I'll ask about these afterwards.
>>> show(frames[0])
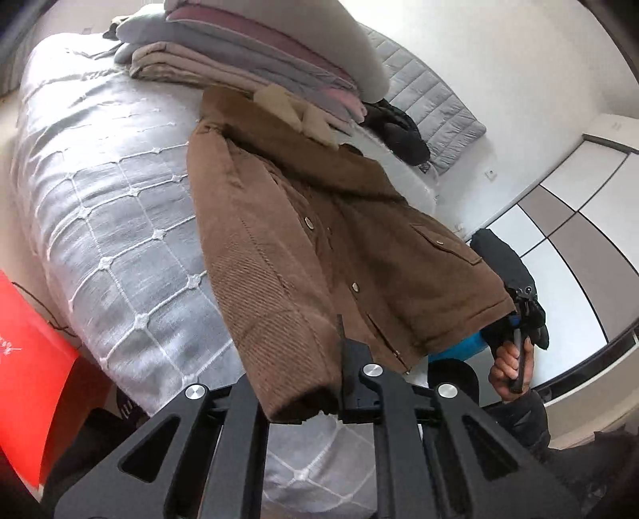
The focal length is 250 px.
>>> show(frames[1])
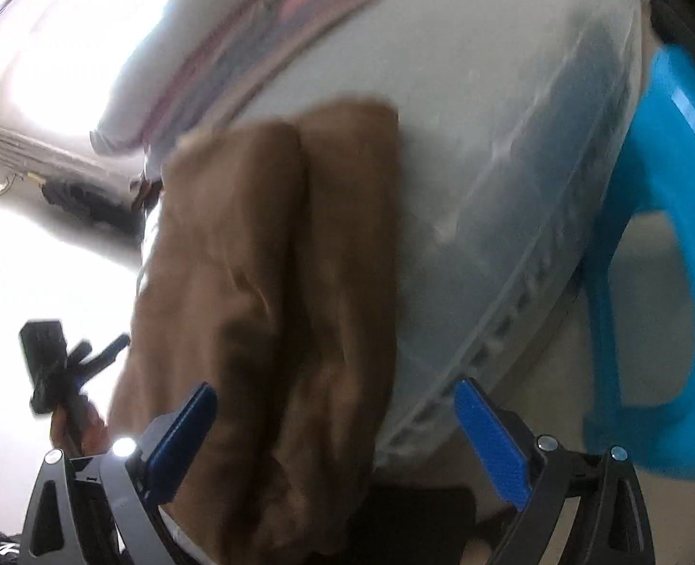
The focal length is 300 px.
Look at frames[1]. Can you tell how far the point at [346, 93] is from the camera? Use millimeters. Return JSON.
{"answer_mm": 380}
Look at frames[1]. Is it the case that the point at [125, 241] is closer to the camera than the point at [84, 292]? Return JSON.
{"answer": false}
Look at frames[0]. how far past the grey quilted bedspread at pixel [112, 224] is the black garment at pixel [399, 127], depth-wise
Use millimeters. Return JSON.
{"answer_mm": 1006}
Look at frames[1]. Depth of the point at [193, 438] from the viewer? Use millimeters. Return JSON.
{"answer_mm": 81}
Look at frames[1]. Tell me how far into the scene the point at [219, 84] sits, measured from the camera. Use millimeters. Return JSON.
{"answer_mm": 689}
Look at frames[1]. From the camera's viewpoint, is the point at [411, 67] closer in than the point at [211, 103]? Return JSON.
{"answer": true}
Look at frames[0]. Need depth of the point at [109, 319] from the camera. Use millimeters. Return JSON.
{"answer_mm": 157}
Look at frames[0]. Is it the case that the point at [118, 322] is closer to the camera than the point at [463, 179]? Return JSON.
{"answer": true}
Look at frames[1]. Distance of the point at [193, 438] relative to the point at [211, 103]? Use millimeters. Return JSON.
{"answer_mm": 984}
